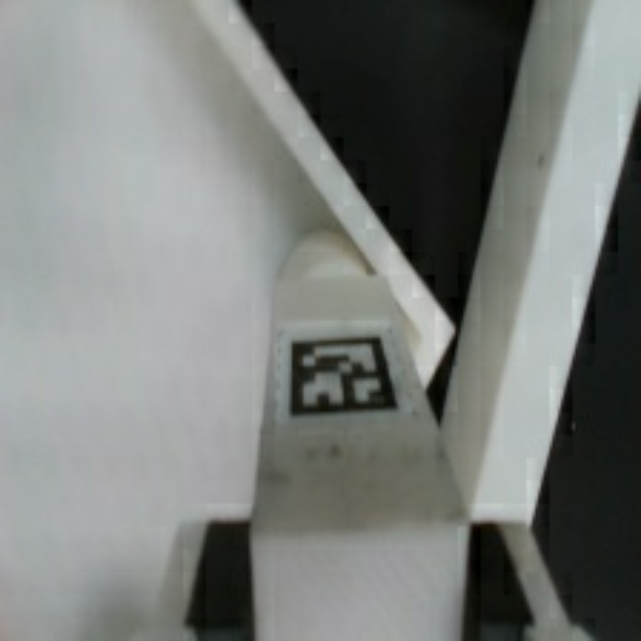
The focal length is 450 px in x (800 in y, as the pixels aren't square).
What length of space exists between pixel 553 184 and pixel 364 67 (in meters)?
0.06

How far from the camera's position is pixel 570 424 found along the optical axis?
17.3 centimetres

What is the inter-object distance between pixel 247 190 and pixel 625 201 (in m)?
0.13

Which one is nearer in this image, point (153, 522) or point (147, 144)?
point (147, 144)

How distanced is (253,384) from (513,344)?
0.09 meters

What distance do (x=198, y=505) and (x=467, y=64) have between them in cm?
12.5

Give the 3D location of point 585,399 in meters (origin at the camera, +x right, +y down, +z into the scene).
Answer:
(0.099, 0.018, 0.172)

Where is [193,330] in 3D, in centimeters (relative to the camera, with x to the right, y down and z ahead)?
(-4.5, 0.3, 15.3)

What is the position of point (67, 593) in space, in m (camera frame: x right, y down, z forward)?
(-0.094, 0.057, 0.165)

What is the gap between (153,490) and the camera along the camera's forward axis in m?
0.16

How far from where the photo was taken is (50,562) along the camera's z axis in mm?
162

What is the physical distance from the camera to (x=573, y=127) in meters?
0.12

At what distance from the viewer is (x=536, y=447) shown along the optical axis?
0.458ft

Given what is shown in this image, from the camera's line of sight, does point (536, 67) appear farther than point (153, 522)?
No

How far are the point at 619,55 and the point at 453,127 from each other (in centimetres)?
4.6

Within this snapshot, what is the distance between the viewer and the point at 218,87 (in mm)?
140

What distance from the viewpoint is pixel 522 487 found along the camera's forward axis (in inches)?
5.57

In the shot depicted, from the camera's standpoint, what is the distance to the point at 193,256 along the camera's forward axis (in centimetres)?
14.9

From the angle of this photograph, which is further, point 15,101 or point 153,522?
point 153,522

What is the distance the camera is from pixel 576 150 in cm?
12.5

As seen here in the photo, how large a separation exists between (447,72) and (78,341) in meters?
0.13
